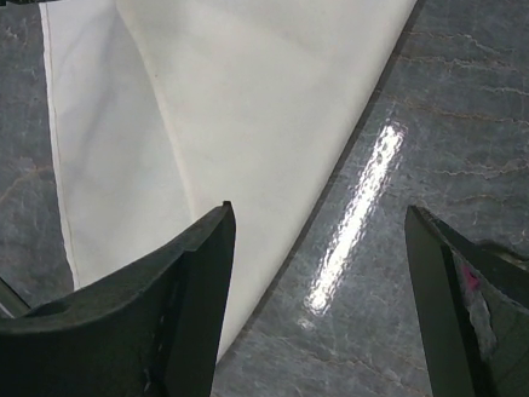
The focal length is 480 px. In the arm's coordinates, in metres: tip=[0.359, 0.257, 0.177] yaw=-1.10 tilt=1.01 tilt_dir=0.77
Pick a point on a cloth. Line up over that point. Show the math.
Cloth: pixel (211, 84)
Spot straight below the gripper: (430, 204)
Error right in the picture ~ -0.167 m
Error up in the picture ~ 0.092 m
Picture right, in the arm's axes = (cos(yaw), sin(yaw)) = (cos(-1.10), sin(-1.10)) = (0.454, -0.891)
Picture up, in the arm's axes = (-sin(yaw), cos(yaw)) = (0.891, 0.454)
Move = error right * picture right + error up * picture up = -0.167 * (0.454, -0.891) + 0.092 * (0.891, 0.454) = (0.006, 0.191) m
New position = tip + move = (0.359, 0.257) + (0.006, 0.191) = (0.365, 0.448) m
Length of the move = sqrt(0.006**2 + 0.191**2) = 0.191 m
Lined up to begin with (within 0.02 m)? 0.191 >= 0.02, so no
